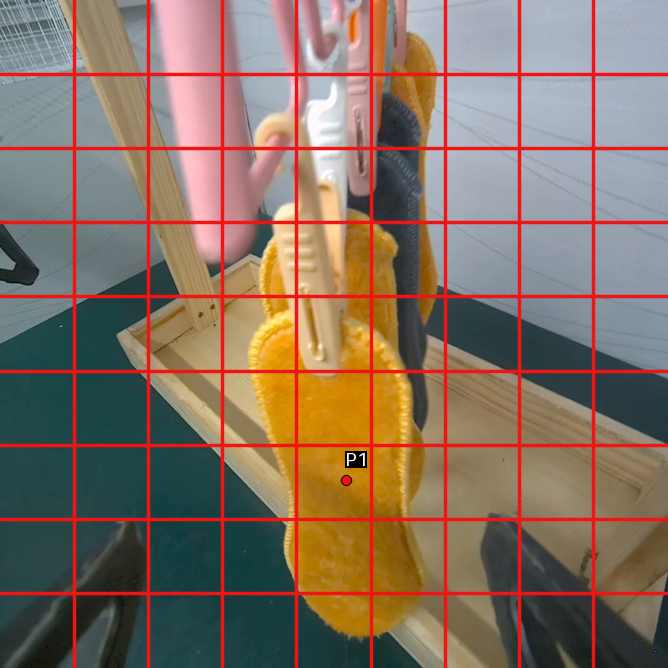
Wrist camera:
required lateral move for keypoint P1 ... right
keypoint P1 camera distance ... 0.13 metres
